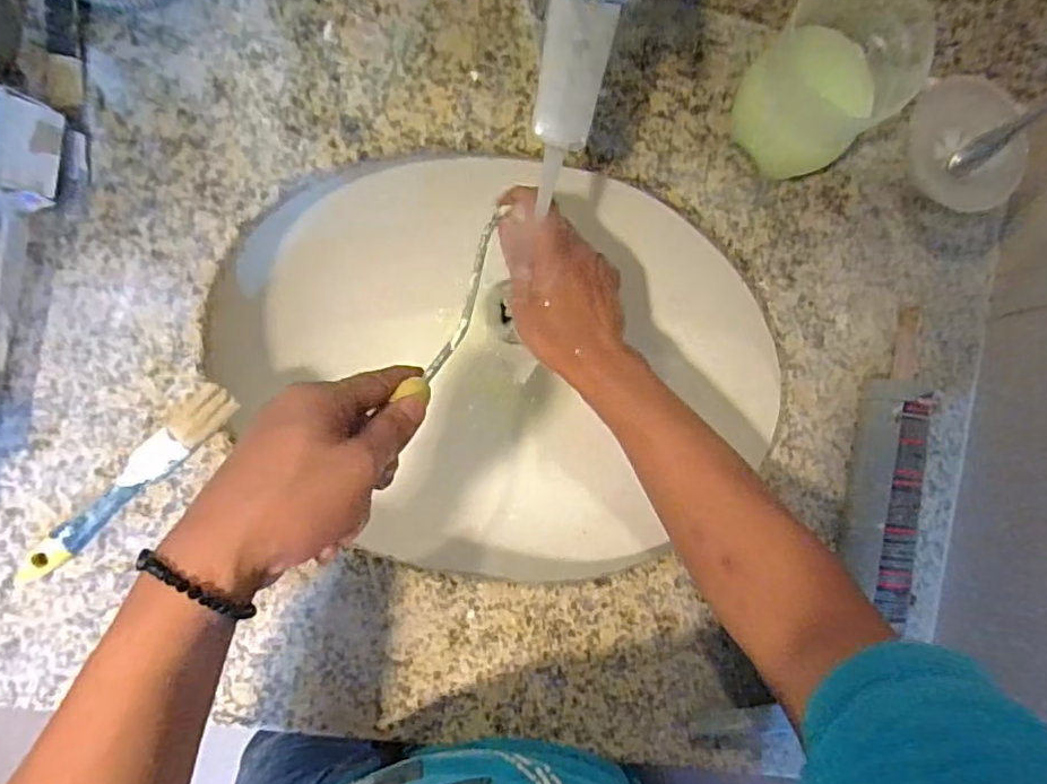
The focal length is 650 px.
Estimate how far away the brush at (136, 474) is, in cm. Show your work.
Opposite edges: (14, 579), (230, 393)
Actual size parallel to the image plane ≈ 19.2 cm
Apparent size = √((230 − 14)² + (579 − 393)²) = 285 px
Depth = focal length × actual size ÷ apparent size = 650 × 19.2 ÷ 285 = 43.8 cm
